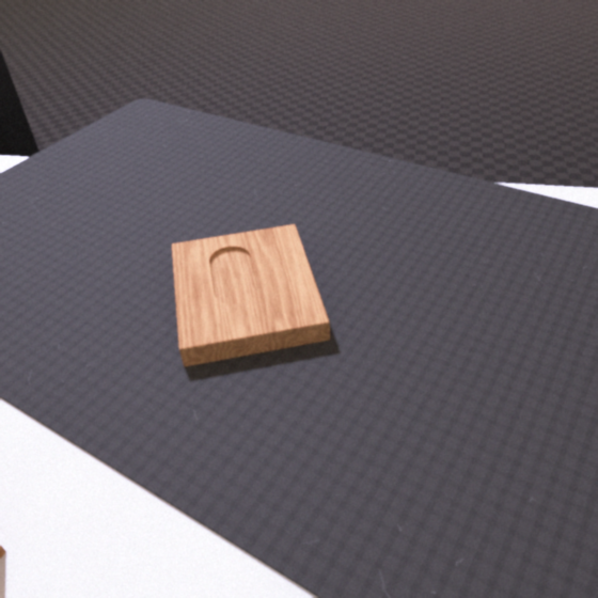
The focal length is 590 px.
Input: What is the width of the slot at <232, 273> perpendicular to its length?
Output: 1 inch
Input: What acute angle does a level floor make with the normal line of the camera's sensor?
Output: 42 deg
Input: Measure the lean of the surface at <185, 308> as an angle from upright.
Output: 90 deg
